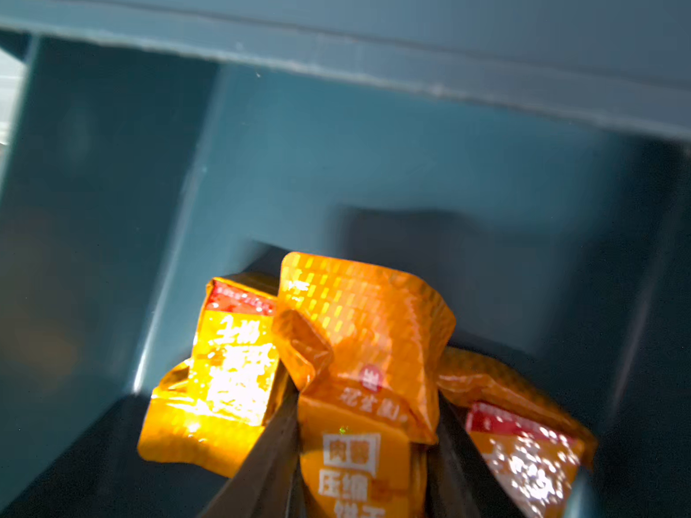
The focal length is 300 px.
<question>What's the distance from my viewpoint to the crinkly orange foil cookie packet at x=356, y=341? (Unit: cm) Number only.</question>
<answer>7.9</answer>
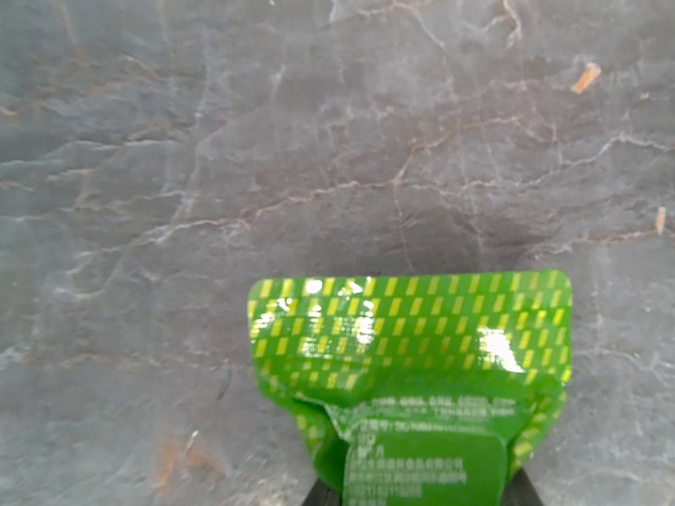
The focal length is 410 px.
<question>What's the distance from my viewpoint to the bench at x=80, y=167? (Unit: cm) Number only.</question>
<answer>12.1</answer>
